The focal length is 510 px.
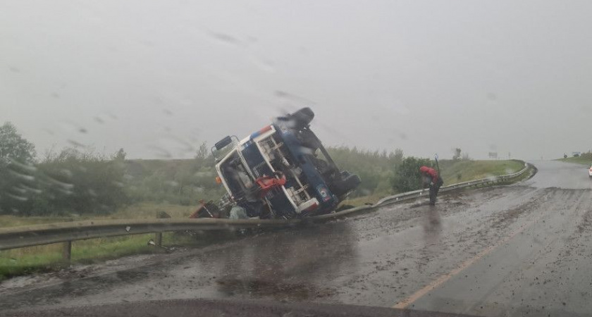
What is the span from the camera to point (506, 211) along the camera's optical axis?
1552cm

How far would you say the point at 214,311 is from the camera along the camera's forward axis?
203 inches

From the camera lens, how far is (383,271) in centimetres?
746

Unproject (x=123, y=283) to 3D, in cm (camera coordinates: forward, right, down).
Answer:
(673, -226, 164)

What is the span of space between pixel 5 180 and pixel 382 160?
3040 cm

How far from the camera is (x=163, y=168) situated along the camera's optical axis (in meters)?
36.1

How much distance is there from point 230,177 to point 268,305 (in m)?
8.80

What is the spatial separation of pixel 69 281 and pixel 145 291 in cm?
128

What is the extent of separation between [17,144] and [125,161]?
685cm

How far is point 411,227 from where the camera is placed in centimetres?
1276

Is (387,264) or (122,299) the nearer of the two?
(122,299)

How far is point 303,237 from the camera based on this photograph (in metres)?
11.7

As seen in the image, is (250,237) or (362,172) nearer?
(250,237)

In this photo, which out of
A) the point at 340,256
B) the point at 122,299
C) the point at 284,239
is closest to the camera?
the point at 122,299

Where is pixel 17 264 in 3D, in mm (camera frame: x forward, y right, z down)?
(7668, -4152, 1584)

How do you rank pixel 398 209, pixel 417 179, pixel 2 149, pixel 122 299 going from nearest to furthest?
1. pixel 122 299
2. pixel 398 209
3. pixel 2 149
4. pixel 417 179

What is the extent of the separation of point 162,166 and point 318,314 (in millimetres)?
33116

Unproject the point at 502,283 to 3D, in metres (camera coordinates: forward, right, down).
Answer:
(6.55, 2.64, 1.59)

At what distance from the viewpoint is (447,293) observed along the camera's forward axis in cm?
608

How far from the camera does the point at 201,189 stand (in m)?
29.7

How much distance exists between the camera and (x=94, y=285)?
6574 mm

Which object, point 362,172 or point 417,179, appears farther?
point 362,172

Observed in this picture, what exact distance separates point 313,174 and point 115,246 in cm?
520
